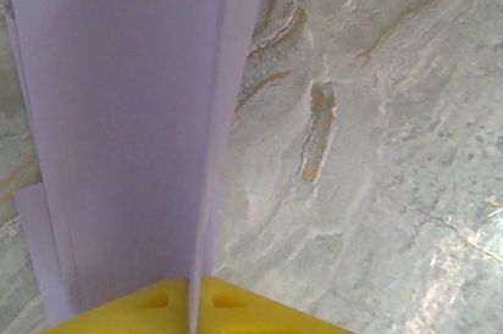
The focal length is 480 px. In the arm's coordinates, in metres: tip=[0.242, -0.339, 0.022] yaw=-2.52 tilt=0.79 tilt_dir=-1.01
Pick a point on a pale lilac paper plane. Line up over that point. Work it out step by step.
Pale lilac paper plane: pixel (127, 51)
Spot straight below the gripper: (187, 304)
Error right in the picture ≈ -0.014 m
Error up in the picture ≈ 0.054 m
Picture right, in the arm's axes = (cos(yaw), sin(yaw)) = (cos(-2.52), sin(-2.52)) = (-0.813, -0.582)
Picture up, in the arm's axes = (-sin(yaw), cos(yaw)) = (0.582, -0.813)
Move = error right × picture right + error up × picture up = -0.014 × (-0.813, -0.582) + 0.054 × (0.582, -0.813) = (0.043, -0.036) m
Goal = tip + move = (0.242, -0.339) + (0.043, -0.036) = (0.285, -0.375) m
Length of the move = √(0.043² + (-0.036)²) = 0.056 m
Lined up already (within 0.02 m)? 0.056 ≥ 0.02, so no
